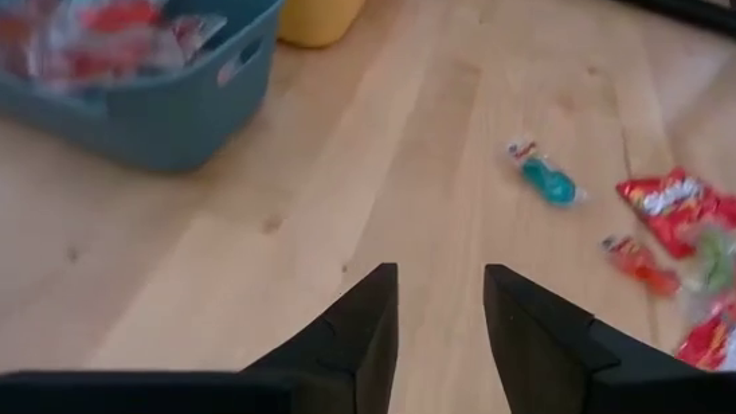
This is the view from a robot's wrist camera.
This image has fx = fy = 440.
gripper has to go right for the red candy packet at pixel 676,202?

Yes

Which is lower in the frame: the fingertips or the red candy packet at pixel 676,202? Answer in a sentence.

In the frame, the fingertips appear lower than the red candy packet at pixel 676,202.

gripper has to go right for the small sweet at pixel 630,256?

Yes

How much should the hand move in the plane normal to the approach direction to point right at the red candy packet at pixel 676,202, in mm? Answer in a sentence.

The sideways and vertical offset from the gripper's axis to the red candy packet at pixel 676,202 is 194 mm right and 54 mm down.

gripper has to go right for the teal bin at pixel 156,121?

No

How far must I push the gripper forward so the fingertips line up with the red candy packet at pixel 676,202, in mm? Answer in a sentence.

Counting only the direction the gripper points, the red candy packet at pixel 676,202 is ahead of the jaw tips by 217 mm.

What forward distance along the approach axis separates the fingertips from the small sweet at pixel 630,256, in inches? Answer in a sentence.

To be level with the small sweet at pixel 630,256, the gripper must still advance 6.9 in.

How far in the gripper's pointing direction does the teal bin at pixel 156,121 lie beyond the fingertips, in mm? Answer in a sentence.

To be level with the teal bin at pixel 156,121, the gripper must still advance 126 mm.

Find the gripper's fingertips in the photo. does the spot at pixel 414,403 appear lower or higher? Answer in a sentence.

In the photo, the spot at pixel 414,403 appears lower than the gripper's fingertips.

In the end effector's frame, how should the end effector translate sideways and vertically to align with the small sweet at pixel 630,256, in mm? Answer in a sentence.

In the gripper frame, pointing the fingers straight at the small sweet at pixel 630,256 calls for a shift of 143 mm right and 79 mm down.

